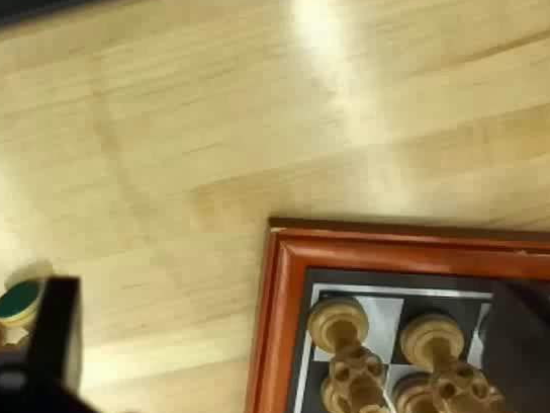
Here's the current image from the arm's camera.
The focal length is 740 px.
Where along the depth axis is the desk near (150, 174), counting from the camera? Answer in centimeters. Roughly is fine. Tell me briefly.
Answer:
About 37 cm.
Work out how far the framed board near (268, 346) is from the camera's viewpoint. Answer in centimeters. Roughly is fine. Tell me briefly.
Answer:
It's about 40 cm away.
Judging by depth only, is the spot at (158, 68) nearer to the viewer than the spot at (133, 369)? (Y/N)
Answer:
Y
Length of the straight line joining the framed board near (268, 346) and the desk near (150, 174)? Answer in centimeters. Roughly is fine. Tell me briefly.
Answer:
The distance is about 11 cm.
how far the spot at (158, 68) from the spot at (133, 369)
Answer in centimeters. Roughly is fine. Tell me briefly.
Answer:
Close to 17 cm.
